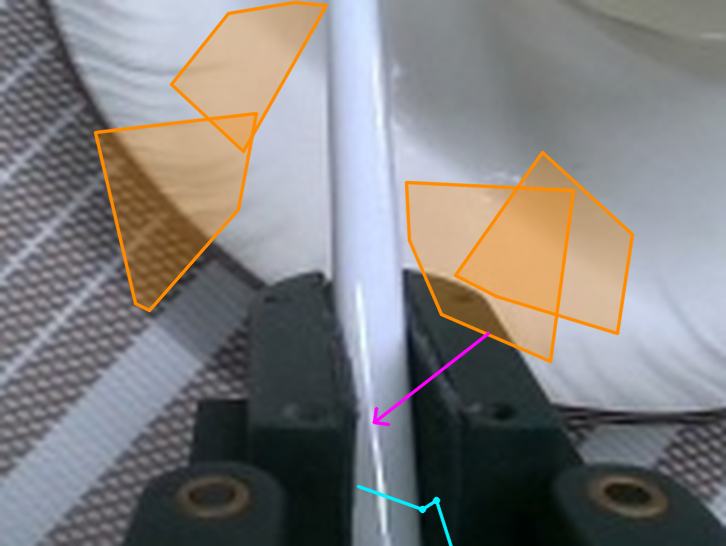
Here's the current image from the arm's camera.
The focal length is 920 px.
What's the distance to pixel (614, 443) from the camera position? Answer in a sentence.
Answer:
The camera sees pixel (614, 443) at a depth of 15.9 cm.
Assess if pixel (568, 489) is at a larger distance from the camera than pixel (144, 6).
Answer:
no
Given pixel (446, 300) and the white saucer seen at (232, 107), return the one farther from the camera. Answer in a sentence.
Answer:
Ranking pixel (446, 300) and the white saucer seen at (232, 107) by depth, the farther comes out as the white saucer seen at (232, 107).
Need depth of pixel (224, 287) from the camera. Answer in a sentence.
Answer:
Pixel (224, 287) has a depth from the camera of 15.7 cm.
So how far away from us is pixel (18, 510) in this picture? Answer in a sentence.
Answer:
Along the camera's viewing axis, pixel (18, 510) is 14.2 cm out.
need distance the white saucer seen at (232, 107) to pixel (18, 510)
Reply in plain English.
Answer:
Straight-line distance, the white saucer seen at (232, 107) to pixel (18, 510): 7.5 cm.
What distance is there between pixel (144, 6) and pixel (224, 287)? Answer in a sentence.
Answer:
The straight-line distance between pixel (144, 6) and pixel (224, 287) is 5.0 cm.
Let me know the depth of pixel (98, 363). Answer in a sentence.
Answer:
From the lens, pixel (98, 363) is about 15.0 cm away.
